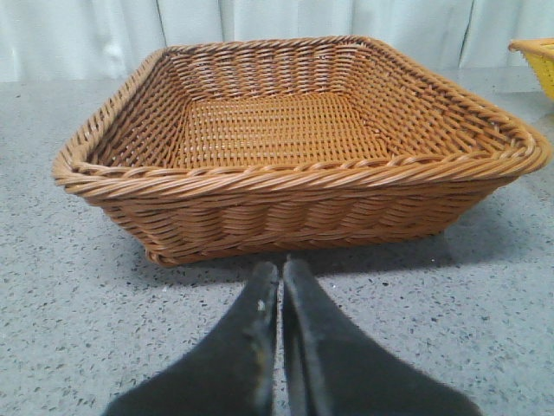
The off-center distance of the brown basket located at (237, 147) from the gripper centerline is 3 cm left.
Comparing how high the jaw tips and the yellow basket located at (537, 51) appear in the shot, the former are lower.
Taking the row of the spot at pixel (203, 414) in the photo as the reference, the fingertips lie above it.
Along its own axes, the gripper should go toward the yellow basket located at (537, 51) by 26 cm right and 5 cm up.
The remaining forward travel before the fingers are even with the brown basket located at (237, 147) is 25 cm.
